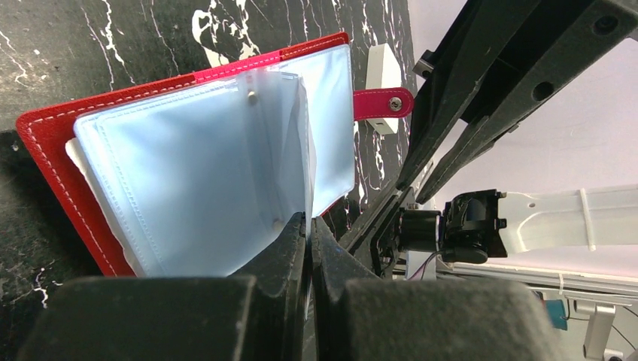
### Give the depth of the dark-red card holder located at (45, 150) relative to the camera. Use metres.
0.100 m

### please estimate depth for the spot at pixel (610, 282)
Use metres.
0.626 m

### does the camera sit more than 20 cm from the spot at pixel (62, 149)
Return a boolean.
false

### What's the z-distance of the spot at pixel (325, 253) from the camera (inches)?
3.8 in

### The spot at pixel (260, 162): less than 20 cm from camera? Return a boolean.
true

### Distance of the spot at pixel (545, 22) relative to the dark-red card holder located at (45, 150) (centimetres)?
21.2 cm

